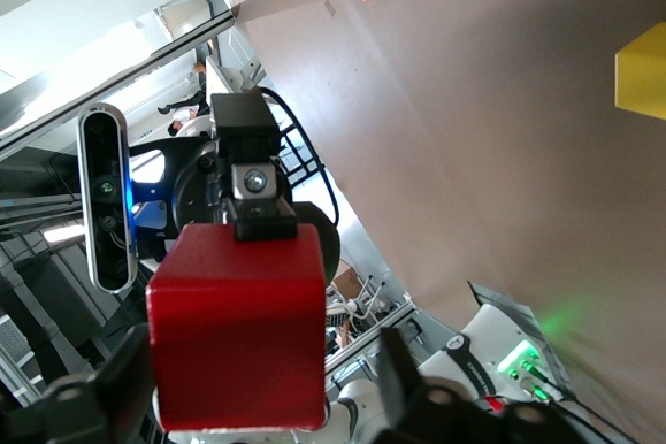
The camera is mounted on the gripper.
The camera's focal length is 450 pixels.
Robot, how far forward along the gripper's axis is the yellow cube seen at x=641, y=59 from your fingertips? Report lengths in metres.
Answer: Looks like 0.160 m.
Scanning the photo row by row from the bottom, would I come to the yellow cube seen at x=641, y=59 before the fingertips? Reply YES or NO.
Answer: NO.
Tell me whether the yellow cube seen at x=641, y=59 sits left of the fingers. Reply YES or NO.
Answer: NO
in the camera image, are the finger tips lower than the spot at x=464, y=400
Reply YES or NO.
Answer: NO.
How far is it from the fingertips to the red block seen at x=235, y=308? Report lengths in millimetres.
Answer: 46 mm.
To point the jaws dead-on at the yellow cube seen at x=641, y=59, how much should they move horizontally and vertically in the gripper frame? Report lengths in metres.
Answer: You'd move 0.252 m to the right and 0.128 m up.
